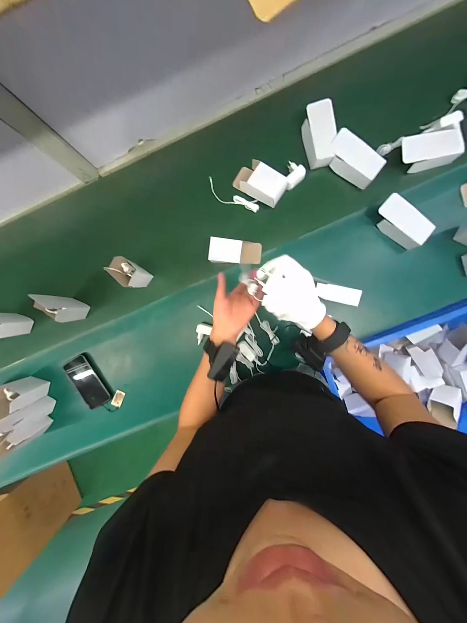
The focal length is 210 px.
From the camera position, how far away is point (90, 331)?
644mm

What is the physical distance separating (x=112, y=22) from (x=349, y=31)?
1.929 feet

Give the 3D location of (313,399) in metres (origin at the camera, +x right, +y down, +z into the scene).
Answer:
(0.118, 0.130, 0.313)

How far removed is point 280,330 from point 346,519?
0.47m

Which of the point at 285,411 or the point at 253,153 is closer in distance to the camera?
the point at 285,411

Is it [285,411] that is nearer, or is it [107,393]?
[285,411]

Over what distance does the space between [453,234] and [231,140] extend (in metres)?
0.71

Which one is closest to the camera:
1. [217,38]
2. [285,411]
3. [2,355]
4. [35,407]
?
[285,411]

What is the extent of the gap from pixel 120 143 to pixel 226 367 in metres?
0.70

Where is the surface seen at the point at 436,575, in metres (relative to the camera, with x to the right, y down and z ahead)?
(0.126, 0.164, 0.132)

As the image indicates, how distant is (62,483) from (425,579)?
1.98 metres

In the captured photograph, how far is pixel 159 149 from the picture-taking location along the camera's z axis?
0.64 meters

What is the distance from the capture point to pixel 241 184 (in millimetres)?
593

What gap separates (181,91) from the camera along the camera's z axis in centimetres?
60.9

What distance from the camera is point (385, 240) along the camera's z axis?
24.23 inches

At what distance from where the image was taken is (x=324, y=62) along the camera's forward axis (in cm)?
57.6

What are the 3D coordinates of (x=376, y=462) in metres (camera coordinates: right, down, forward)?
(0.130, 0.137, 0.192)

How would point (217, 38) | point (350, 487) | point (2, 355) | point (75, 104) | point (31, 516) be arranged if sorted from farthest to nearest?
point (31, 516) → point (2, 355) → point (217, 38) → point (75, 104) → point (350, 487)

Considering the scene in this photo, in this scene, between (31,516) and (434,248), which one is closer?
(434,248)

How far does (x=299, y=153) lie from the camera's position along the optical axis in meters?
0.71

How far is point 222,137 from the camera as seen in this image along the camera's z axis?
26.94 inches

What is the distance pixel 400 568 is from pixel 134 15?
93.7cm

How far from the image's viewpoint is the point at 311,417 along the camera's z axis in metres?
0.26
